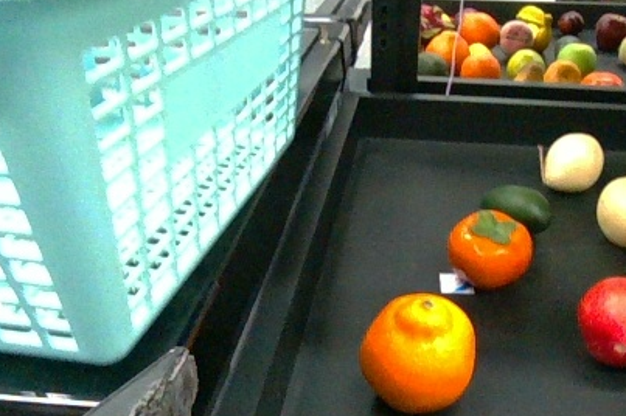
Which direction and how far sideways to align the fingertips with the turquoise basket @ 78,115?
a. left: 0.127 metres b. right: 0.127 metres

a

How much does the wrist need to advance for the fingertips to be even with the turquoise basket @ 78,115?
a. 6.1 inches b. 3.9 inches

a

